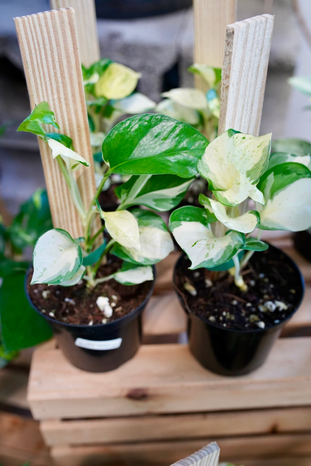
Let me know the depth of the green glossy leaf seen at x=153, y=146.
(A) 107 millimeters
(B) 56 millimeters
(C) 393 millimeters
(D) 206 millimeters
Answer: (C)
How far are the black plastic pot seen at x=231, y=340 and the wooden plank stake seen at x=63, y=99 from each other?
(A) 409 millimeters
(B) 255 millimeters
Answer: (B)
Depth reading at the potted plant seen at x=128, y=247?
(A) 442 millimeters
(B) 217 millimeters
Answer: (A)
How far is the pot rim seen at x=247, y=330 from me, looking through this camera?
(A) 656 millimeters
(B) 463 millimeters
(C) 929 millimeters
(D) 1316 millimeters
Answer: (B)
distance camera the black plastic pot seen at x=231, y=340
(A) 476 millimeters
(B) 225 millimeters
Answer: (A)
